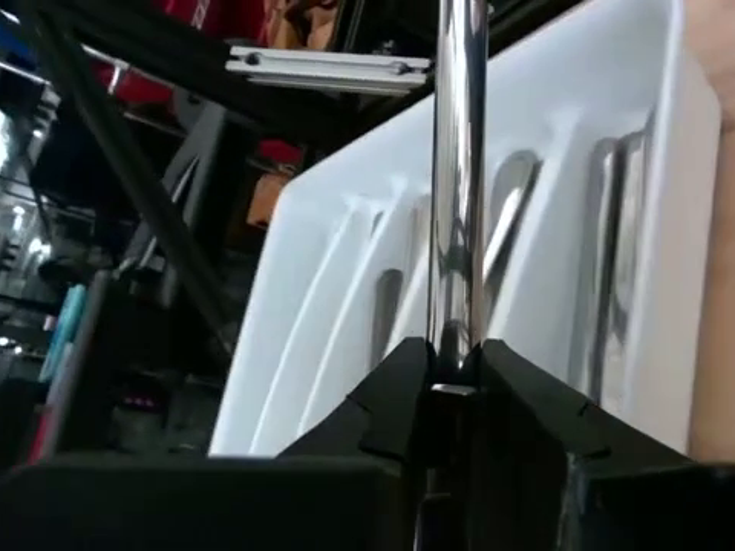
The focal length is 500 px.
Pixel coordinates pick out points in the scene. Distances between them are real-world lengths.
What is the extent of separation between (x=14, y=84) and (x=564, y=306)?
3011 millimetres

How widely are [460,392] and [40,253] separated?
308.7cm

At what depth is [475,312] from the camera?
0.319 feet

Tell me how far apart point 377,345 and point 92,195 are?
2.837 meters

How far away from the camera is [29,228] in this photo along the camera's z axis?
2.609 metres

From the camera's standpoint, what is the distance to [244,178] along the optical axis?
731 mm

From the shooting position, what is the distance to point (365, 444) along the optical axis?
6.2 centimetres

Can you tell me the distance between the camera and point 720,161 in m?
0.144

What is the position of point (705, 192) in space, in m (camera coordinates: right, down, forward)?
(0.096, -0.024, 0.135)

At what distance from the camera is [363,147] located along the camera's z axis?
0.895 feet

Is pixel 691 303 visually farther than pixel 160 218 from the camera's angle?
No

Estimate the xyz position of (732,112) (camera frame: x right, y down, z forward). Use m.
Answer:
(0.111, -0.050, 0.144)

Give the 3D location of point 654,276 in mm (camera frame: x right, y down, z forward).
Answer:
(65, 0, 109)

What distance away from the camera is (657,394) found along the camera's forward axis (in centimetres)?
11.3

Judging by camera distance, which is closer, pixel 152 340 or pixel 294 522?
pixel 294 522

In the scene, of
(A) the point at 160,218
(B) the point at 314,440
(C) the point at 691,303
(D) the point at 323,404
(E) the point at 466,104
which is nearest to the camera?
(B) the point at 314,440

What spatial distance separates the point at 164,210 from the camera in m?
0.352

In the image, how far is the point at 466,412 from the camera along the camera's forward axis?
90mm

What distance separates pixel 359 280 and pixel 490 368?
18.6cm

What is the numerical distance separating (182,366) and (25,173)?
2426 mm

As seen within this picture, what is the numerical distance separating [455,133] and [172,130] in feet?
7.375

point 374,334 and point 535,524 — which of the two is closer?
point 535,524

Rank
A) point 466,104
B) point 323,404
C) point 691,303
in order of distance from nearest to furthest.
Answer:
point 466,104 < point 691,303 < point 323,404
